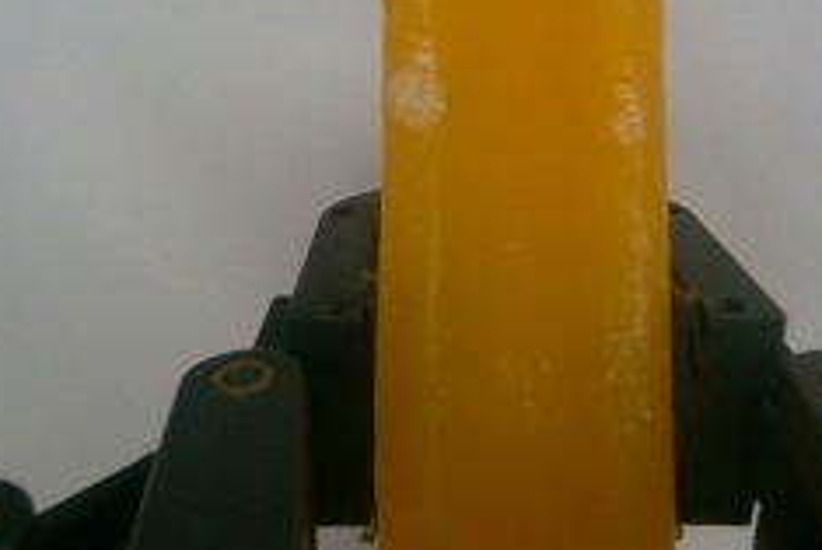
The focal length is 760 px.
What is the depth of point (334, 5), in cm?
20.1
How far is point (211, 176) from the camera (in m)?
0.190
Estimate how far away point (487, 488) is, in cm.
7.4
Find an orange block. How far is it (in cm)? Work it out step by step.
Location: (522, 306)
Endpoints: (383, 225), (666, 225)
Apparent size = 666 - 383 = 283 px
Real size: about 2.9 cm
Distance from the camera = focal length * real size / apparent size = 760 * 2.9 / 283 = 7.8 cm
